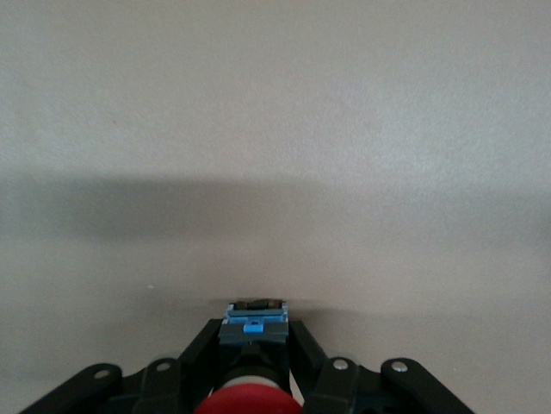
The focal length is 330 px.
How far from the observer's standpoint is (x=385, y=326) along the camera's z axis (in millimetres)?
179

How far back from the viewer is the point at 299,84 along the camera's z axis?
0.16 m

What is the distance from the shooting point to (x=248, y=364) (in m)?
0.12

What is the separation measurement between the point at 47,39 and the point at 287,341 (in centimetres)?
18.0

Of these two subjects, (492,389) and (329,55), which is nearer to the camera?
(329,55)

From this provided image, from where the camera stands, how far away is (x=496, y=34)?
16.3cm

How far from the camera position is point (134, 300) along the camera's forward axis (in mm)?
175

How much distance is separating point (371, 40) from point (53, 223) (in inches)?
7.25

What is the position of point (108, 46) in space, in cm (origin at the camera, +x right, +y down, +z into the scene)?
(-8.2, -8.0, 16.0)

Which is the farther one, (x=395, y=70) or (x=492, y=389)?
(x=492, y=389)

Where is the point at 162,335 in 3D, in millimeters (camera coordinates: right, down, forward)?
(-62, 67, 177)

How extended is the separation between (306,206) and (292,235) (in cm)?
1.7

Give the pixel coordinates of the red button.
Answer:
(248, 403)

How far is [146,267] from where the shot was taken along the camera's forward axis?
0.17 meters

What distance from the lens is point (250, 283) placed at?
17.5 cm

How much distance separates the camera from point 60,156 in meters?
0.17

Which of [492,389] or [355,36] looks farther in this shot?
[492,389]

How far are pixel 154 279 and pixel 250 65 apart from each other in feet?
0.39
